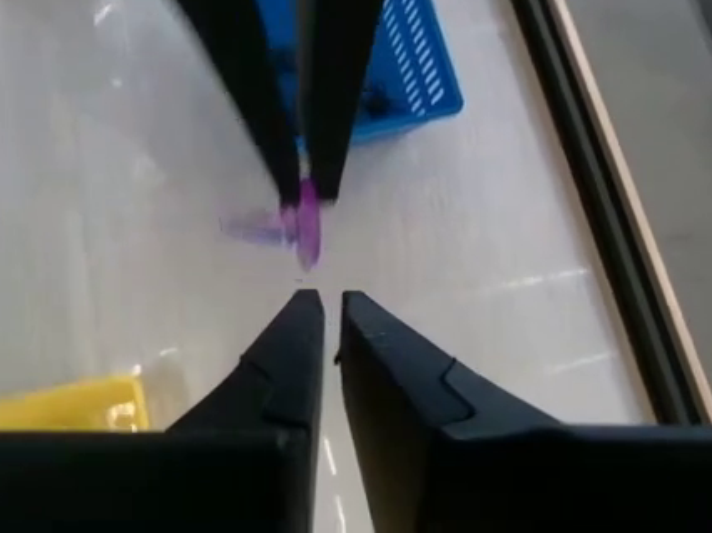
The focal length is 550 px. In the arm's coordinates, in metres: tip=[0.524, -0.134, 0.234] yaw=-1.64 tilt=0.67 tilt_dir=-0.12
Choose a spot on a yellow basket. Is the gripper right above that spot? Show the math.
Yellow basket: pixel (97, 405)
Going straight down, the gripper lands at: (292, 377)
Gap right in the image ~ -0.102 m
Gap up in the image ~ -0.016 m
Image right, in the arm's axes = (cos(yaw), sin(yaw)) = (cos(-1.64), sin(-1.64)) = (-0.069, -0.998)
Image up, in the arm's axes = (-sin(yaw), cos(yaw)) = (0.998, -0.069)
Move = gap right * image right + gap up * image up = -0.102 * (-0.069, -0.998) + (-0.016) * (0.998, -0.069) = (-0.009, 0.103) m
New position = tip + move = (0.524, -0.134) + (-0.009, 0.103) = (0.515, -0.031) m
Distance to move = sqrt((-0.009)**2 + 0.103**2) = 0.103 m
Lined up (within 0.02 m)? 0.103 >= 0.02, so no
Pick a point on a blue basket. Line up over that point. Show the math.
Blue basket: pixel (413, 96)
Going straight down, the gripper lands at: (292, 377)
Gap right in the image ~ 0.078 m
Gap up in the image ~ 0.177 m
Image right, in the arm's axes = (cos(yaw), sin(yaw)) = (cos(-1.64), sin(-1.64)) = (-0.069, -0.998)
Image up, in the arm's axes = (-sin(yaw), cos(yaw)) = (0.998, -0.069)
Move = gap right * image right + gap up * image up = 0.078 * (-0.069, -0.998) + 0.177 * (0.998, -0.069) = (0.171, -0.090) m
New position = tip + move = (0.524, -0.134) + (0.171, -0.090) = (0.695, -0.224) m
Distance to move = sqrt(0.171**2 + (-0.090)**2) = 0.193 m
Lined up already (within 0.02 m)? 0.193 >= 0.02, so no
